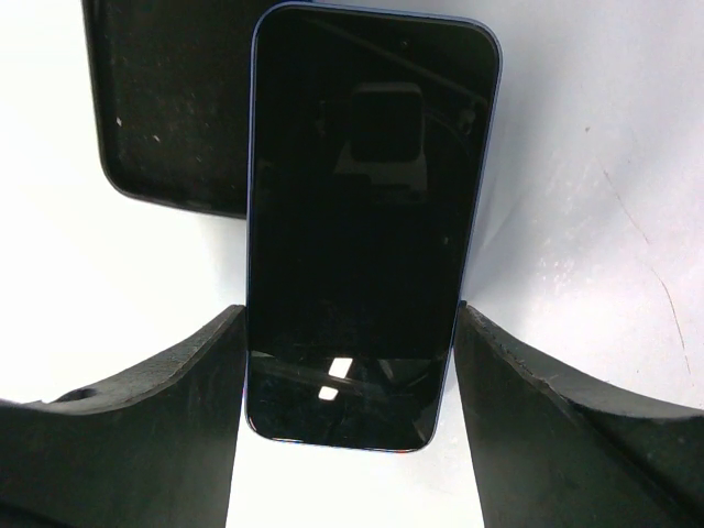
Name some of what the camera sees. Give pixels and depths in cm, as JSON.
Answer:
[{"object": "phone", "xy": [369, 198], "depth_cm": 12.7}]

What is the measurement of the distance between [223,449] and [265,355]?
0.034 m

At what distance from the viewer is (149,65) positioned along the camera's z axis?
0.146 meters

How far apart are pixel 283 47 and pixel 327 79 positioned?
0.015 metres

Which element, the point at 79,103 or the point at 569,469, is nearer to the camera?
the point at 569,469

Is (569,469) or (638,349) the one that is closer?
(569,469)

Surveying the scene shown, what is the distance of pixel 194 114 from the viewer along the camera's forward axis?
14.8 centimetres

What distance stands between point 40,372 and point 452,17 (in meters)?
0.251

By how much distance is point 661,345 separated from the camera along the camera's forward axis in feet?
0.476

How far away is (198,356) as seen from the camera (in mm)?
98

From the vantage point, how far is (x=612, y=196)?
0.448ft

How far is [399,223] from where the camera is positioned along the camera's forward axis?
0.422 feet

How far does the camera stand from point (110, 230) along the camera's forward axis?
0.187m

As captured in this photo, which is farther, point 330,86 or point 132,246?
point 132,246

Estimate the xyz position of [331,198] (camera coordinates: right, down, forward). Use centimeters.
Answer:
(-0.6, -1.8, 12.8)

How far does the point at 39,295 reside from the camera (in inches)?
8.17

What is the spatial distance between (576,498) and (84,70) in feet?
0.669

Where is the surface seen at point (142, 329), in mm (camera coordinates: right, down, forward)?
(-97, 32, 200)
